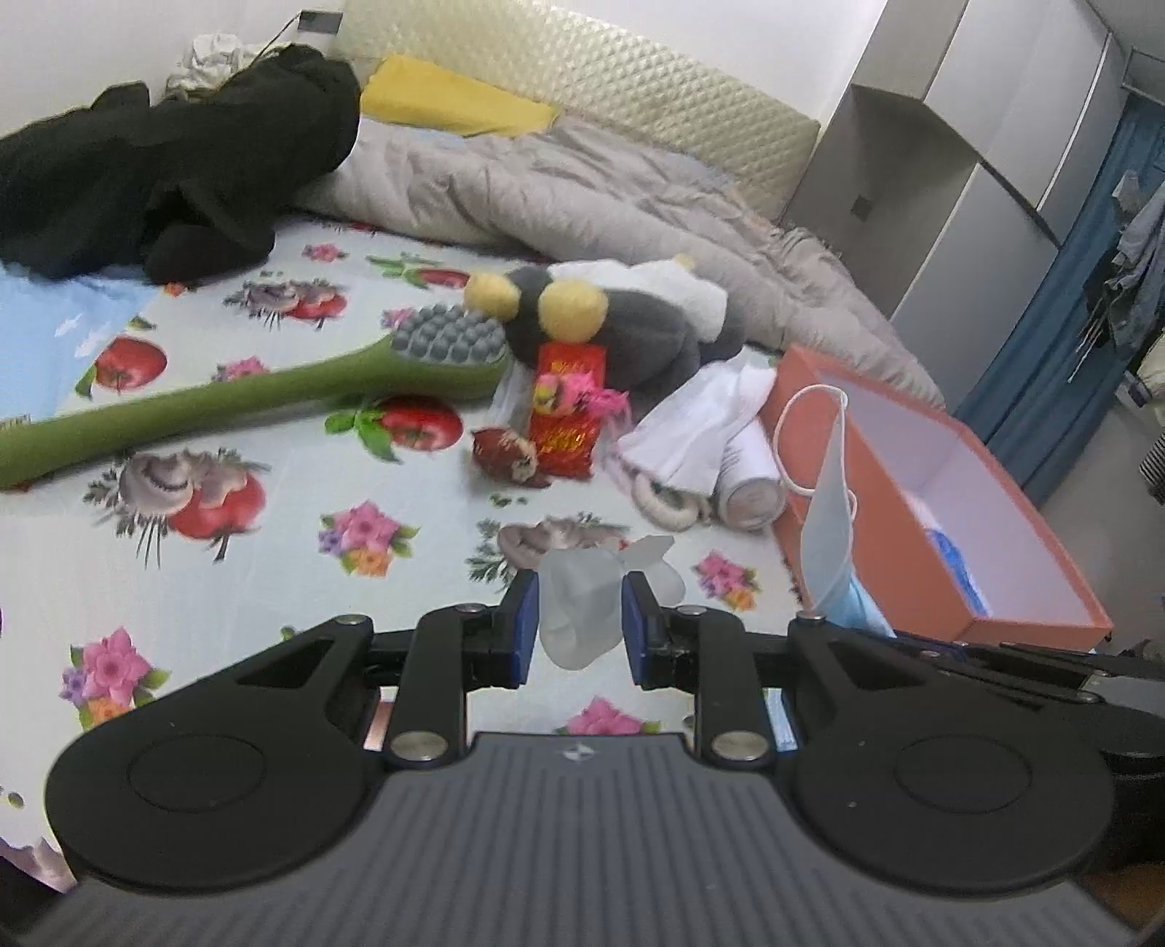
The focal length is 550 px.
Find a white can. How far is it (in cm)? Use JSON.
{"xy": [750, 491], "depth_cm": 42.3}
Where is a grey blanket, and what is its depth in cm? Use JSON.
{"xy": [572, 192], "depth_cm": 72.4}
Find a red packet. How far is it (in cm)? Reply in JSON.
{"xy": [564, 438], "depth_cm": 40.8}
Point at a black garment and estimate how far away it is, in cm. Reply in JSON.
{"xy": [180, 189], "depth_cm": 37.1}
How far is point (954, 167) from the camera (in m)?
1.485
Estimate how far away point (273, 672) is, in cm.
7.5
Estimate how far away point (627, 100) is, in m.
1.634
